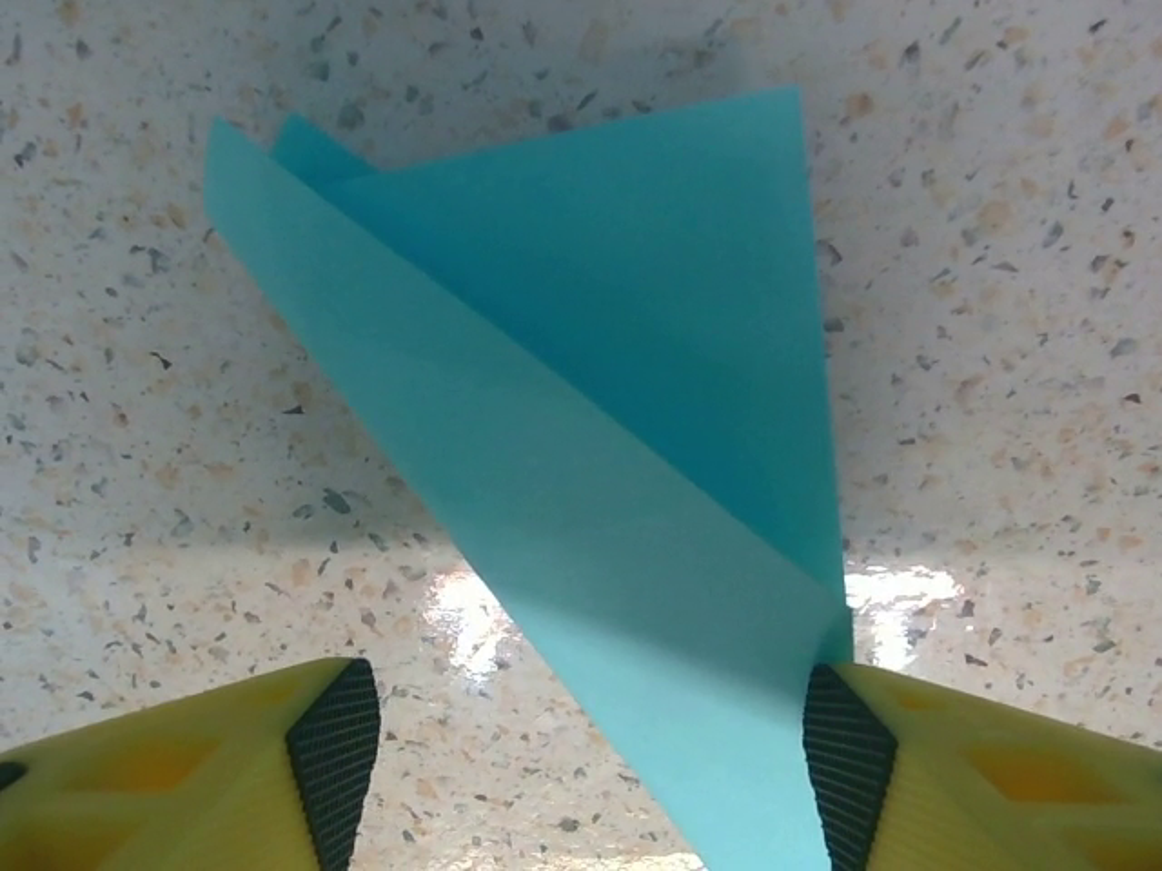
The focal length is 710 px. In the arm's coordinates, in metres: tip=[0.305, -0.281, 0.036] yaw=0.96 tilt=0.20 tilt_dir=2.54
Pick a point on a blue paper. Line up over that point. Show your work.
Blue paper: pixel (567, 325)
Going straight down, the gripper lands at: (591, 616)
Offset right in the image ≈ -0.004 m
Offset up in the image ≈ 0.045 m
Image right, in the arm's axes = (cos(yaw), sin(yaw)) = (cos(0.96), sin(0.96)) = (0.574, 0.819)
Image up, in the arm's axes = (-sin(yaw), cos(yaw)) = (-0.819, 0.574)
Move = offset right × image right + offset up × image up = -0.004 × (0.574, 0.819) + 0.045 × (-0.819, 0.574) = (-0.039, 0.023) m
New position = tip + move = (0.305, -0.281) + (-0.039, 0.023) = (0.266, -0.258) m
Length of the move = √((-0.039)² + 0.023²) = 0.045 m
Already lined up (within 0.02 m)? 0.045 ≥ 0.02, so no
